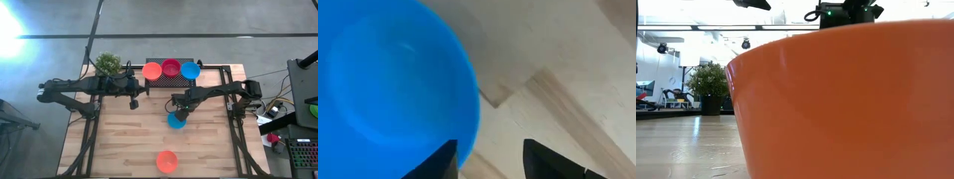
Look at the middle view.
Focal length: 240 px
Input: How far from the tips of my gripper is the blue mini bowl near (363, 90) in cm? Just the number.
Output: 11.3
